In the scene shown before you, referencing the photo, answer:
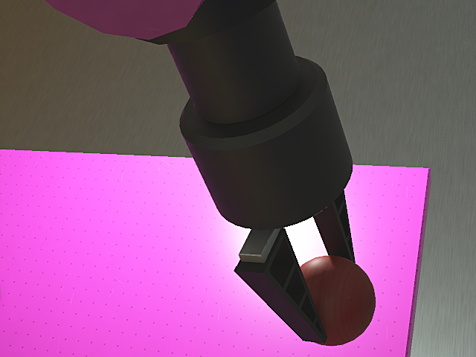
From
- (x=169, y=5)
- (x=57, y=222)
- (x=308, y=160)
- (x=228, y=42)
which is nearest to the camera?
(x=169, y=5)

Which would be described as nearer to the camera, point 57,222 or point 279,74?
point 279,74

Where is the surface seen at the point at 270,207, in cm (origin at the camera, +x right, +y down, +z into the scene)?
(1.6, 1.5, 40.3)

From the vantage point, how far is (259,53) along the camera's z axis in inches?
14.44

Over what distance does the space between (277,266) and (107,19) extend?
17.2cm

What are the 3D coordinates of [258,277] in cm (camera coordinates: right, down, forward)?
(1.1, 5.2, 41.2)

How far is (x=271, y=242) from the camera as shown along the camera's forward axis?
41.6 cm

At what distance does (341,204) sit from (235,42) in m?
0.171

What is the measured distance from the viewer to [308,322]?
455 mm

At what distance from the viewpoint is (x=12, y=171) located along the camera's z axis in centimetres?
109.1

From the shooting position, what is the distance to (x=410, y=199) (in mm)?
914

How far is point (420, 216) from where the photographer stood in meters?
0.897

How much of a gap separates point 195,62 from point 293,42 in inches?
71.84

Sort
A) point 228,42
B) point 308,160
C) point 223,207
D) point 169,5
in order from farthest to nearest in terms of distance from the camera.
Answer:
1. point 223,207
2. point 308,160
3. point 228,42
4. point 169,5

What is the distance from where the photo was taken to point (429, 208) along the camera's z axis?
171.6 cm

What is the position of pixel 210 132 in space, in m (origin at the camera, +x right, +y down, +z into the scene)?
(-0.013, -0.023, 0.392)

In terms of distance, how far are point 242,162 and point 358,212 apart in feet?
1.812

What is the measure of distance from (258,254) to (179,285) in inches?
20.26

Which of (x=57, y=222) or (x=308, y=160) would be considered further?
(x=57, y=222)

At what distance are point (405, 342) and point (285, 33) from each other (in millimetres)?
504

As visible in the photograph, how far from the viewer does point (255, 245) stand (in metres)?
0.414

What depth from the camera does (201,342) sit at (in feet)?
2.807

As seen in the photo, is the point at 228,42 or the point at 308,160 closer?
the point at 228,42
